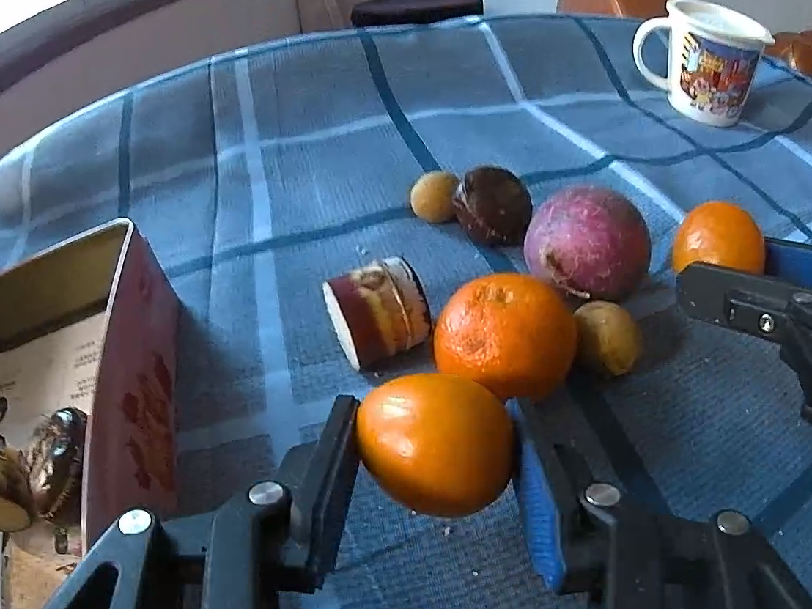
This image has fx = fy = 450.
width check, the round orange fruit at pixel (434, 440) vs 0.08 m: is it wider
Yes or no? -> No
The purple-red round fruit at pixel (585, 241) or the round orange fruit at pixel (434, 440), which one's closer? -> The round orange fruit
